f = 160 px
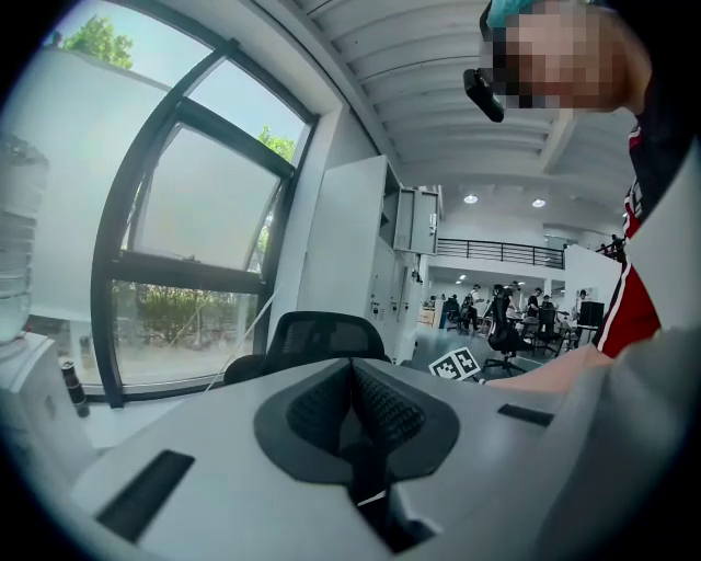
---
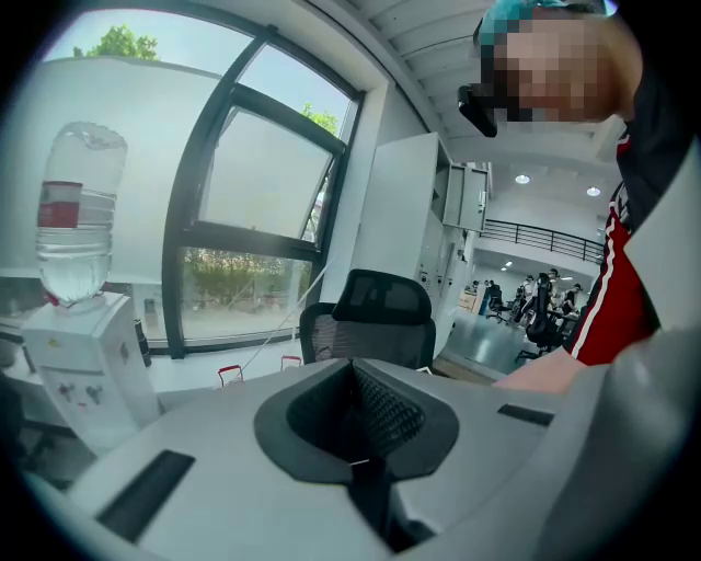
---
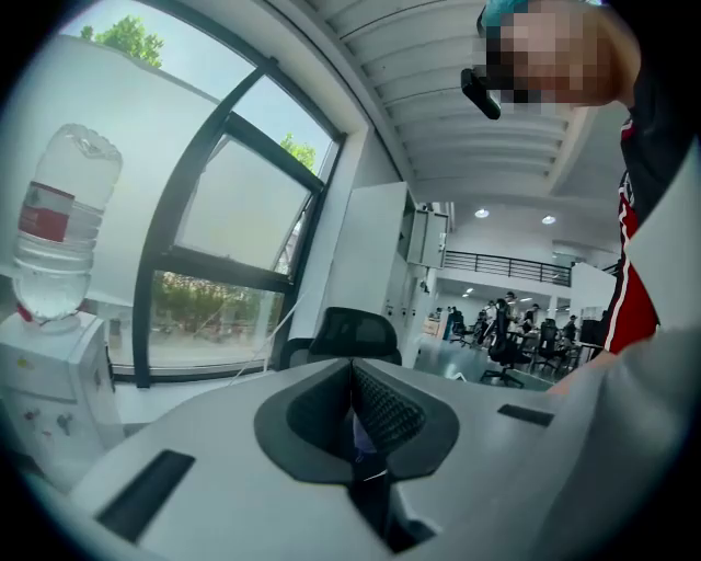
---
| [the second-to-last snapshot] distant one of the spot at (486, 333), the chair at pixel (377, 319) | the spot at (486, 333) |
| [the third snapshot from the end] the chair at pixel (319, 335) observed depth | 45.1 centimeters |
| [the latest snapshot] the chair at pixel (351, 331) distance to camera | 60.9 centimeters |
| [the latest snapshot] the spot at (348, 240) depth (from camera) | 111.0 centimeters |
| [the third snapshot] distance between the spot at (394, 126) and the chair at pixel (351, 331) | 218.9 centimeters |
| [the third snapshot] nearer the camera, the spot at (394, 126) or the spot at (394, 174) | the spot at (394, 126) |
